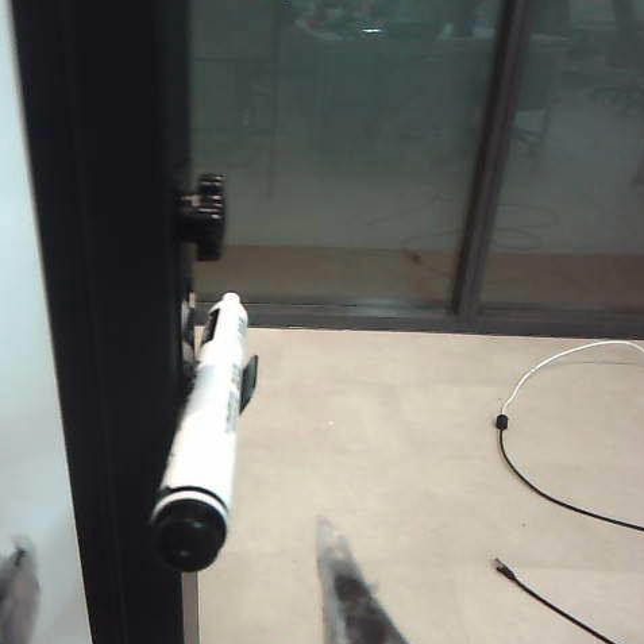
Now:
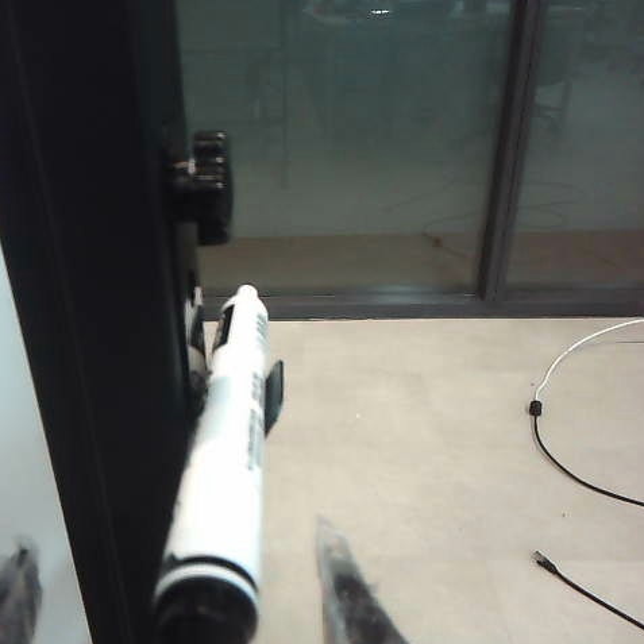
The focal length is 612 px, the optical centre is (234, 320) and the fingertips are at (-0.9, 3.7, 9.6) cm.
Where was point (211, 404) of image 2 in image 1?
[198, 385]
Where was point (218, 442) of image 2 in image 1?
[203, 413]
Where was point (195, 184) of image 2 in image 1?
[197, 214]
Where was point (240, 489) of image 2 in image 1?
[220, 445]
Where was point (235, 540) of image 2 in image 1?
[214, 478]
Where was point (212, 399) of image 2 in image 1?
[199, 382]
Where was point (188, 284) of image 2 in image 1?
[185, 290]
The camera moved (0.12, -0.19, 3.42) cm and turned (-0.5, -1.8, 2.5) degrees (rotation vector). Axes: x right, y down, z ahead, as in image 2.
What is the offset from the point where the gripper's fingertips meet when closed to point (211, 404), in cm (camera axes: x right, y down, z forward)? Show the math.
Match in image 1: (198, 385)
Lens distortion: small
Without the rotation = (198, 385) rotated by (0.5, 1.8, -2.5) degrees = (220, 381)
Shift in y = 381 − 404 = -23 px
Pixels from centre = 381 − 320 = 61 px
Depth = (focal length × move down − pixels from centre × move ahead) ÷ shift = (612 × (-0.19) − 61 × 3.42) ÷ (-23) = (-116.28 − 208.62) ÷ (-23) = -324.9 ÷ (-23) = 14.1 cm
Right of the camera = (x − centre x) × depth ÷ focal length = (211 − 234) × 14.1 ÷ 612 = -0.5 cm
Down from the camera = (y − centre y) × depth ÷ focal length = (404 − 320) × 14.1 ÷ 612 = 1.9 cm
Offset = (right, down, depth) − fingertips = (-0.5, 1.9, 14.1) − (-0.9, 3.7, 9.6) = (0.4, -1.8, 4.5) cm
If I closed now, would that point be between the fingertips? no
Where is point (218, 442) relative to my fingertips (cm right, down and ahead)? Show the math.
Match in image 1: (203, 413)
Lens distortion: small
Without the rotation = (203, 413) rotated by (0.5, 1.8, -2.5) degrees = (226, 408)
Shift in y = 408 − 442 = -34 px
Pixels from centre = 408 − 320 = 88 px
Depth = (focal length × move down − pixels from centre × move ahead) ÷ shift = (612 × (-0.19) − 88 × 3.42) ÷ (-34) = (-116.28 − 300.96) ÷ (-34) = -417.24 ÷ (-34) = 12.3 cm
Right of the camera = (x − centre x) × depth ÷ focal length = (218 − 234) × 12.3 ÷ 612 = -0.3 cm
Down from the camera = (y − centre y) × depth ÷ focal length = (442 − 320) × 12.3 ÷ 612 = 2.5 cm
Offset = (right, down, depth) − fingertips = (-0.3, 2.5, 12.3) − (-0.9, 3.7, 9.6) = (0.6, -1.2, 2.7) cm
If I closed now, would that point be between the fingertips? no
